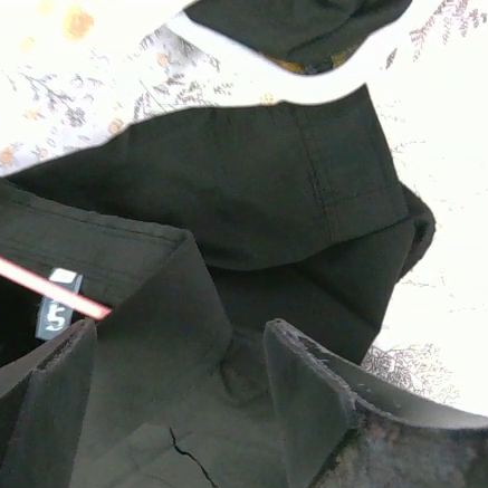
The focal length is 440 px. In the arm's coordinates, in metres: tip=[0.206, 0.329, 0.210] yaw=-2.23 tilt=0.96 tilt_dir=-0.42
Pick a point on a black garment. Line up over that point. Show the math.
Black garment: at (292, 30)
Going straight down, the gripper lands at: (189, 325)
Offset right in the picture ≈ 0.033 m
Offset up in the picture ≈ 0.142 m
Picture right, in the arm's axes = (cos(yaw), sin(yaw)) = (cos(-2.23), sin(-2.23)) = (-0.612, -0.790)
Picture up, in the arm's axes = (-sin(yaw), cos(yaw)) = (0.790, -0.612)
Move = offset right · picture right + offset up · picture up = 0.033 · (-0.612, -0.790) + 0.142 · (0.790, -0.612) = (0.092, -0.113) m
Goal = tip + move = (0.206, 0.329) + (0.092, -0.113) = (0.298, 0.216) m
Length of the move = √(0.092² + (-0.113)²) = 0.146 m
Lined up to begin with (within 0.02 m)? 0.146 ≥ 0.02, so no
